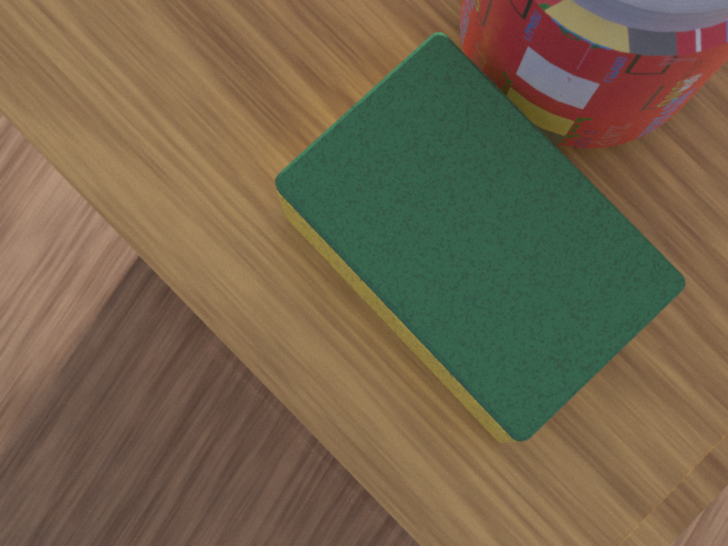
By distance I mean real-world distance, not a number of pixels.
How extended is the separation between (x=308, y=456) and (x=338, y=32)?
57.2 centimetres

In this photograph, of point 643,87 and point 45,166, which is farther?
point 45,166

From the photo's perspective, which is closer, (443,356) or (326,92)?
(443,356)

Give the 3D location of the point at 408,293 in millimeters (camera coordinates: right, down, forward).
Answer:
(11, 5, 301)

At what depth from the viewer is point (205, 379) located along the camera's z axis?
0.893m

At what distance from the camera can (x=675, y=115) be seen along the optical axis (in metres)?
0.348

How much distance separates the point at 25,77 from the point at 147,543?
1.923ft

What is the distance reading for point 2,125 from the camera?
919mm

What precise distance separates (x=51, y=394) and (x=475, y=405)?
635mm

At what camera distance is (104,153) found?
0.345 metres

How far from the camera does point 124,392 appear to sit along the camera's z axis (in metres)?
0.891

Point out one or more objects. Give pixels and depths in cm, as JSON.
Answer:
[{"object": "sponge", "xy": [475, 239], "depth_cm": 30.3}]

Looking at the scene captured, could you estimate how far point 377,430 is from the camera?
1.096 ft

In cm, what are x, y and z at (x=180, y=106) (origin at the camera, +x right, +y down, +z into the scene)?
(-5.2, -4.7, 34.7)

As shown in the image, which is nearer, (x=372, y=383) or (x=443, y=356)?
(x=443, y=356)

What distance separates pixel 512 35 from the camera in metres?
0.290

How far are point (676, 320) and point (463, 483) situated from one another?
0.074m

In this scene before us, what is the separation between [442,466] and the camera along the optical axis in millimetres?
333
